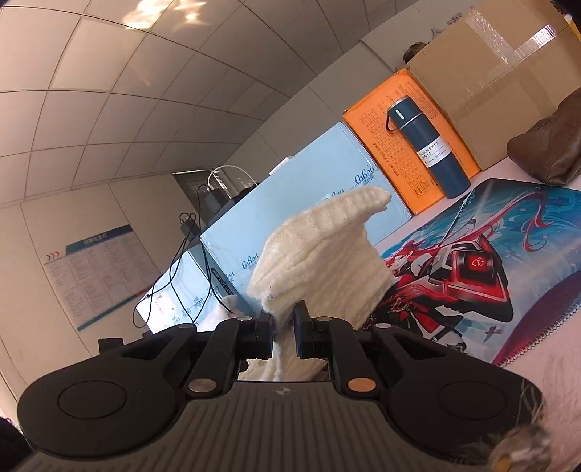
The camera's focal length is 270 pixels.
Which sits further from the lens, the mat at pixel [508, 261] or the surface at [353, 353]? the mat at pixel [508, 261]
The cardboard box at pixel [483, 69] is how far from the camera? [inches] roughly 12.9 inches
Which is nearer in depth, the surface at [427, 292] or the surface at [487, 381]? the surface at [487, 381]
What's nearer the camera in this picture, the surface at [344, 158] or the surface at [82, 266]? the surface at [344, 158]
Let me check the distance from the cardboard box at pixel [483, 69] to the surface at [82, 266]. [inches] roughly 112.6 inches
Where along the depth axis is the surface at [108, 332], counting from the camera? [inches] roughly 75.4 inches
